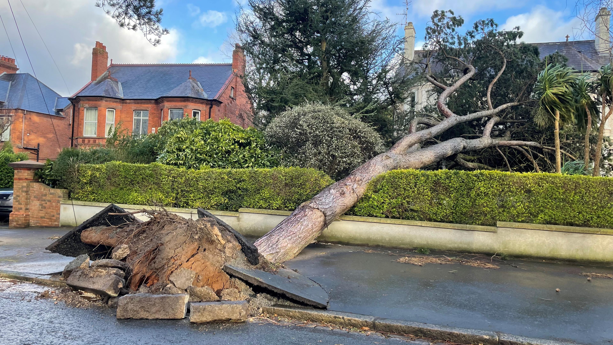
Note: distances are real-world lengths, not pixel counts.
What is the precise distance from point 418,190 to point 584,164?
458 cm

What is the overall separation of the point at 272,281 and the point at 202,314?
40.5 inches

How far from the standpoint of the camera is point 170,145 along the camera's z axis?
11305mm

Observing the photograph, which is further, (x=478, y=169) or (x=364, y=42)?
(x=364, y=42)

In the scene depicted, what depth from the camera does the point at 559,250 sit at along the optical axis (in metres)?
7.60

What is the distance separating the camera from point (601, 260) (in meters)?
7.40

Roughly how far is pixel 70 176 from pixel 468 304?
10.6 metres

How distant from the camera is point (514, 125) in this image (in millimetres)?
12906

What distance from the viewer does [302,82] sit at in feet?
42.5

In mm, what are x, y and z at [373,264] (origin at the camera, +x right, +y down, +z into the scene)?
(1195, 1636, 6879)

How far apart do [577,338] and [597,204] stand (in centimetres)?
488

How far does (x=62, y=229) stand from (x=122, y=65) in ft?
72.2

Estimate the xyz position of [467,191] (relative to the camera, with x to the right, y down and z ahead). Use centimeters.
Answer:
(342, 41, 824)

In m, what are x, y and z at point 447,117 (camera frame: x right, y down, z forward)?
(4.53, -1.76, 12.51)

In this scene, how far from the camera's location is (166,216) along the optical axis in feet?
18.7

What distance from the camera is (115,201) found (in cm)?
1052

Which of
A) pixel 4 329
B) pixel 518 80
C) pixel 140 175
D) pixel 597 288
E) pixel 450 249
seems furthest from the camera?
pixel 518 80

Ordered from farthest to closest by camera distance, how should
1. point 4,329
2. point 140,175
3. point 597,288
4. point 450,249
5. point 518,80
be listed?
point 518,80
point 140,175
point 450,249
point 597,288
point 4,329

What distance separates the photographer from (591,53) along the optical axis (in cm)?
2131

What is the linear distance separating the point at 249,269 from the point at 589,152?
10.4 metres

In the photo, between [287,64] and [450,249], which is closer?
[450,249]

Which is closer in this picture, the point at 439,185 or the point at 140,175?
the point at 439,185

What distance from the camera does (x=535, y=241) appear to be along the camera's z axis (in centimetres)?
773
